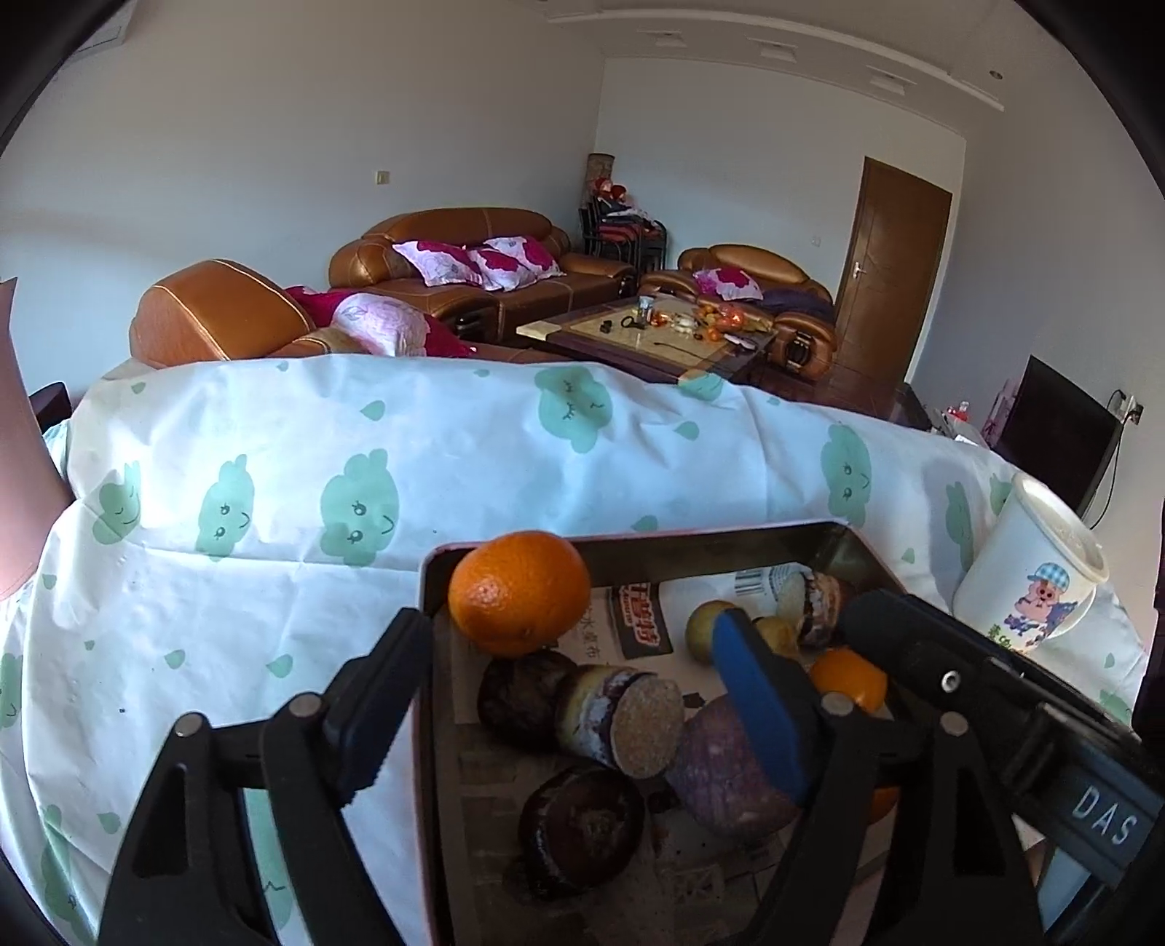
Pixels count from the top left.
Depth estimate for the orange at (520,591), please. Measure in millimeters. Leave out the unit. 129
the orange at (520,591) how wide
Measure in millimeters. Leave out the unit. 46
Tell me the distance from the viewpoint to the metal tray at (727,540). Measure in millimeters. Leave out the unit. 188
